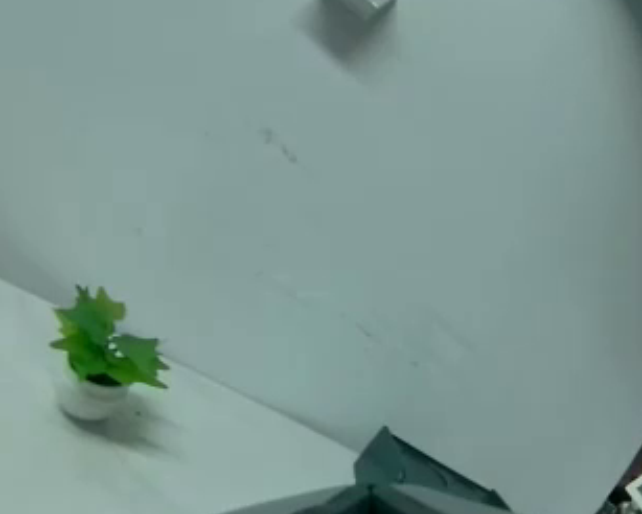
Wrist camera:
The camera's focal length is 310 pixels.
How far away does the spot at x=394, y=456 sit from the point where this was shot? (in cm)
Roughly 32.3 cm from the viewpoint.
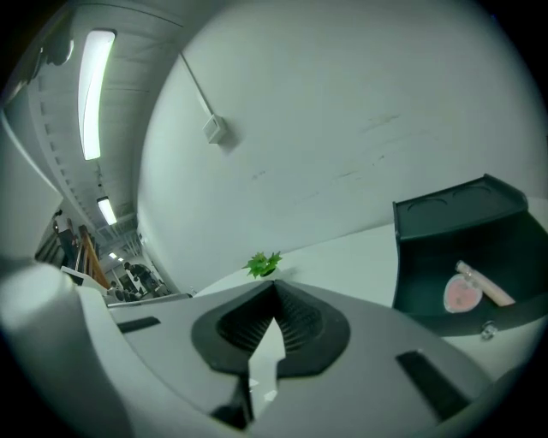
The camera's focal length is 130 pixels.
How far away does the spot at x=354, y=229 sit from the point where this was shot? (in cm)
Roughly 36.9 cm from the viewpoint.
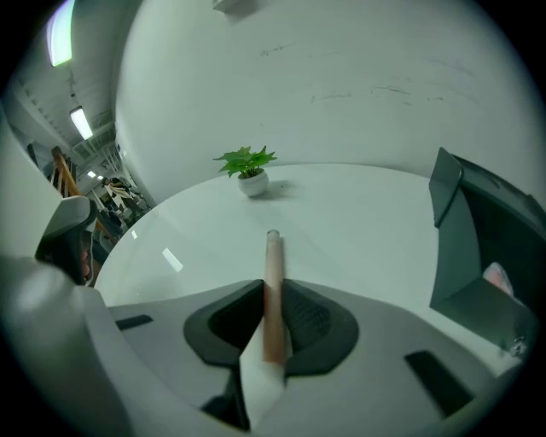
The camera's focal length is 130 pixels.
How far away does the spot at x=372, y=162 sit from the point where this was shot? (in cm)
Roughly 25.6 cm from the viewpoint.
